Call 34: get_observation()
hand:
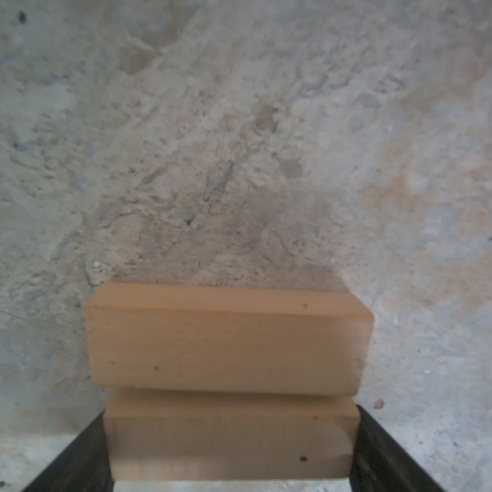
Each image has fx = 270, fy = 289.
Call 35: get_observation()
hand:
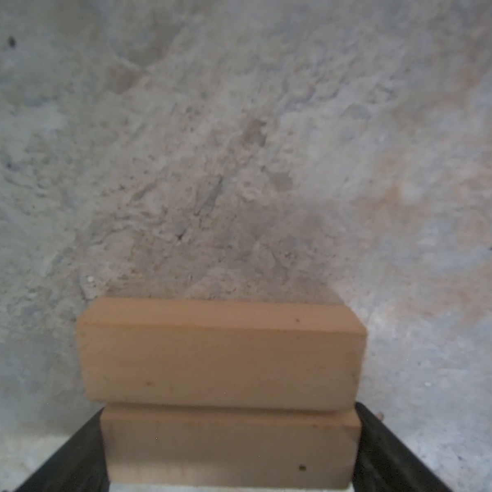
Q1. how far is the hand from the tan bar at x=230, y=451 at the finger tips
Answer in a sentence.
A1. It measures 0.7 inches.

